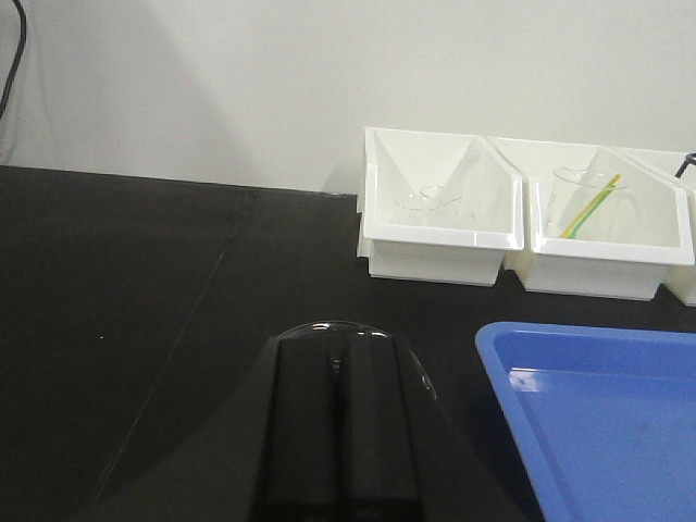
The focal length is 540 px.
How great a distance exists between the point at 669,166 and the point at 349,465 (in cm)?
75.0

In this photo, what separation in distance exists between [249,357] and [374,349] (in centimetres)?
33.0

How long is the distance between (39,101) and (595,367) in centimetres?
76.6

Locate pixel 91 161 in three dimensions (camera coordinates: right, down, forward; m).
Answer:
(-0.362, -0.114, 0.784)

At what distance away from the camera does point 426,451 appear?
0.249ft

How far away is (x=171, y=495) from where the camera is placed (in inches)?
2.48

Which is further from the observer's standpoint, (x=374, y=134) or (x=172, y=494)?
(x=374, y=134)

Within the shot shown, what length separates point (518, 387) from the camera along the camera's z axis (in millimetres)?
400

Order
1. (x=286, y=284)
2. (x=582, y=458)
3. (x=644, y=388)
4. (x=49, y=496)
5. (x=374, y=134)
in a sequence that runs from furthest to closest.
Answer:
(x=374, y=134) > (x=286, y=284) > (x=644, y=388) > (x=582, y=458) > (x=49, y=496)

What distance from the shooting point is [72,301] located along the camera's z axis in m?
0.468

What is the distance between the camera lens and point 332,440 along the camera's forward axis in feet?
0.267

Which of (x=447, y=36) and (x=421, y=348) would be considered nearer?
(x=421, y=348)

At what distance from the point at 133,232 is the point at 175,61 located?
265mm

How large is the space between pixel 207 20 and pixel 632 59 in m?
0.565

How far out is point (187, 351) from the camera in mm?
415

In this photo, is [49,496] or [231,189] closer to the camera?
[49,496]

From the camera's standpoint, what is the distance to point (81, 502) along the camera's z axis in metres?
0.289

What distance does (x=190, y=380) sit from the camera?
38.5 centimetres

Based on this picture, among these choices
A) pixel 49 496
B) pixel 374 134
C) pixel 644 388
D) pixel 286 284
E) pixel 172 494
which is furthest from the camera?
pixel 374 134

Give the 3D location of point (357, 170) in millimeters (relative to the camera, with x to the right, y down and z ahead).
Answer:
(29, -101, 776)

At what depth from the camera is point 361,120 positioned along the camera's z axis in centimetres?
74.9

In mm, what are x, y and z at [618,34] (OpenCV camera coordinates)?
(365, -267, 694)

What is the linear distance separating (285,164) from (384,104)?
0.166m
